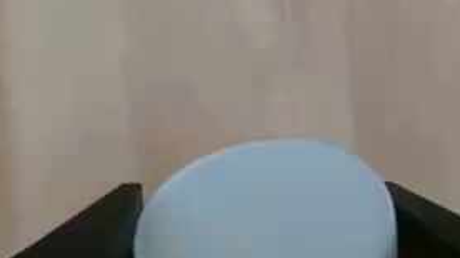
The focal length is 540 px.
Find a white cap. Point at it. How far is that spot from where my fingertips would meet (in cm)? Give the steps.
Where the fingertips would meet: pixel (254, 200), depth ≈ 10.9 cm
White cap: pixel (267, 248), depth ≈ 8.2 cm
Forward = object depth - fingertip depth = 8.2 - 10.9 = -2.7 cm
Right of the fingertips ≈ -0.1 cm
Down from the fingertips ≈ 0.3 cm
Total distance = √(forward² + right² + down²) = √((-2.7)² + (-0.1)² + 0.3²) = 2.7 cm
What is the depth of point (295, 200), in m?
0.089
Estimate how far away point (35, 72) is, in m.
0.211
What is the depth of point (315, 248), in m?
0.080
